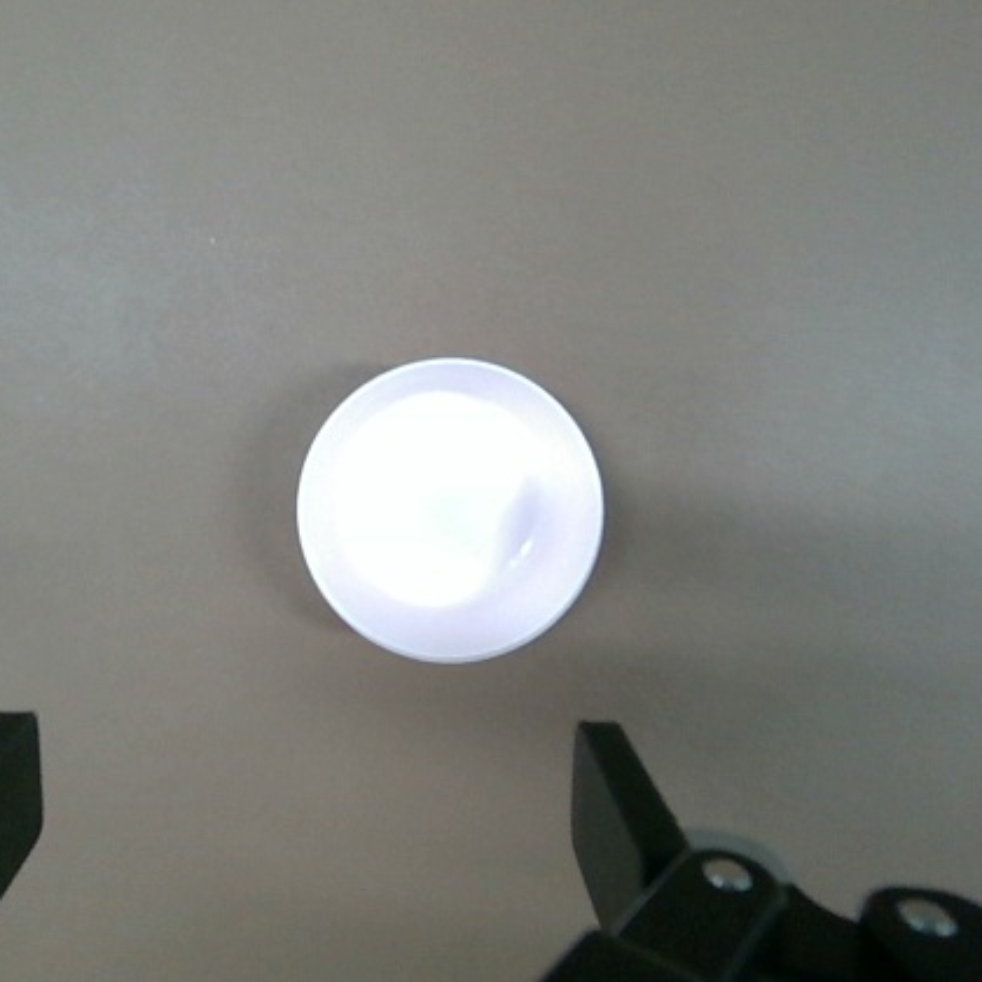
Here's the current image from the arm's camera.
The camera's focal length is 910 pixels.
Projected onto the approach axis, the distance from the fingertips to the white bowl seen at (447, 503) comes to 22.9 centimetres.
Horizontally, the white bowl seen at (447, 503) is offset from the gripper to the right.
